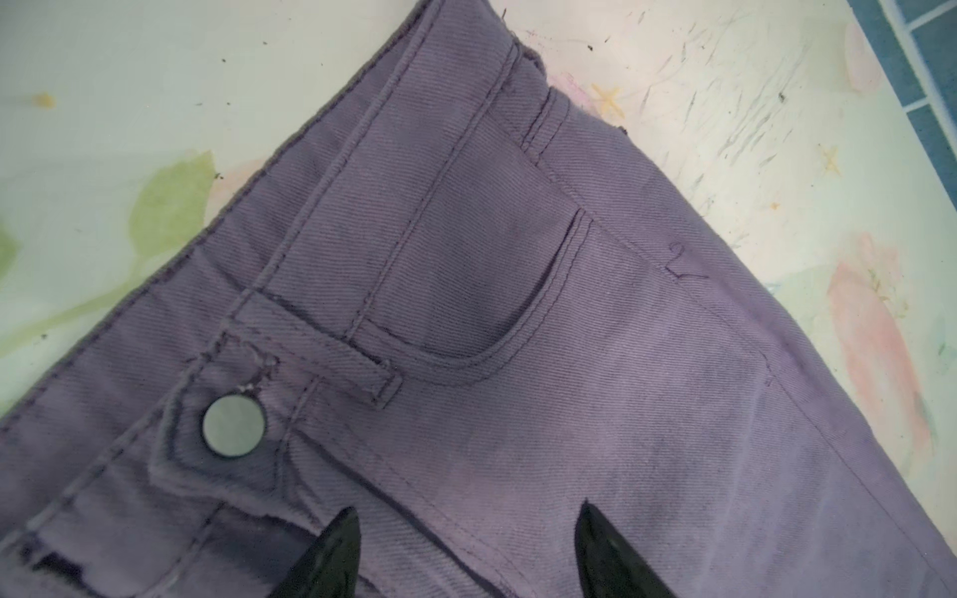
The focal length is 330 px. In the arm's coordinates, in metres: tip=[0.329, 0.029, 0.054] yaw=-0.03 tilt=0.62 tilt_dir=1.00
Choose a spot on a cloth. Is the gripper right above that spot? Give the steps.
Cloth: at (503, 343)
Going straight down, the gripper lands at: (429, 473)
Gap right in the image ≈ 0.033 m
Gap up in the image ≈ 0.047 m
Image right, in the arm's axes = (cos(yaw), sin(yaw)) = (cos(-0.03), sin(-0.03)) = (1.000, -0.030)
Image up, in the arm's axes = (-sin(yaw), cos(yaw)) = (0.030, 1.000)
Move = gap right × image right + gap up × image up = 0.033 × (1.000, -0.030) + 0.047 × (0.030, 1.000) = (0.034, 0.046) m
New position = tip + move = (0.329, 0.029) + (0.034, 0.046) = (0.363, 0.075) m
Length of the move = √(0.034² + 0.046²) = 0.057 m
Lined up (within 0.02 m)? 0.057 ≥ 0.02, so no
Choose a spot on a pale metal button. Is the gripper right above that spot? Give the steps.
Pale metal button: at (234, 420)
Going straight down, the gripper lands at: (429, 473)
Gap right in the image ≈ -0.063 m
Gap up in the image ≈ 0.025 m
Image right, in the arm's axes = (cos(yaw), sin(yaw)) = (cos(-0.03), sin(-0.03)) = (1.000, -0.030)
Image up, in the arm's axes = (-sin(yaw), cos(yaw)) = (0.030, 1.000)
Move = gap right × image right + gap up × image up = -0.063 × (1.000, -0.030) + 0.025 × (0.030, 1.000) = (-0.062, 0.027) m
New position = tip + move = (0.329, 0.029) + (-0.062, 0.027) = (0.267, 0.056) m
Length of the move = √((-0.062)² + 0.027²) = 0.068 m
Lined up (within 0.02 m)? 0.068 ≥ 0.02, so no
